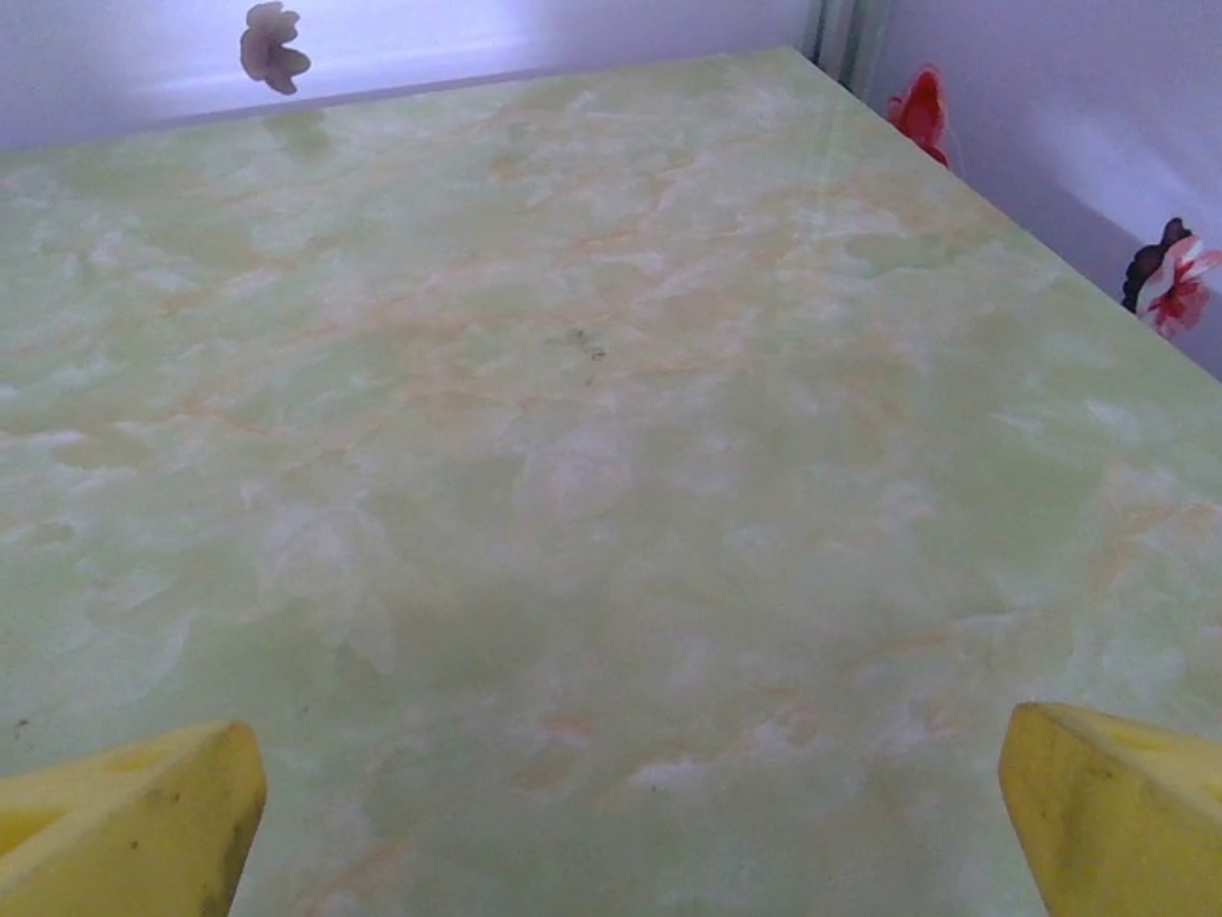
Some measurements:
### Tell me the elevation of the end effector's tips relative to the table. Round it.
About 7 centimeters

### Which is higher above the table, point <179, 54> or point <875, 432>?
Point <179, 54>

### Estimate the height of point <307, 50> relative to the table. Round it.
About 2 centimeters

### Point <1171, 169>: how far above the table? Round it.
About 2 centimeters

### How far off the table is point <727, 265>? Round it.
About 0 centimeters

